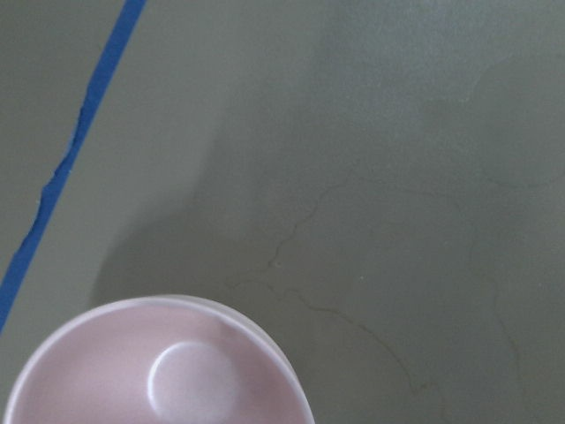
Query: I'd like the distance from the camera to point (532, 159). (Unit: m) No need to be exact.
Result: 0.21 m
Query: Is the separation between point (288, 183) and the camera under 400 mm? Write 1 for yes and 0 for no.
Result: 1
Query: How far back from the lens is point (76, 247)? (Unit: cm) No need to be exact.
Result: 22 cm
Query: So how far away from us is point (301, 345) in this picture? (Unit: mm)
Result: 214 mm
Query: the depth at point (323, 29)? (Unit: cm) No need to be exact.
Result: 21 cm
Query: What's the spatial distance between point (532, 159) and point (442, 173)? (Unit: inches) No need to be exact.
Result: 2 in
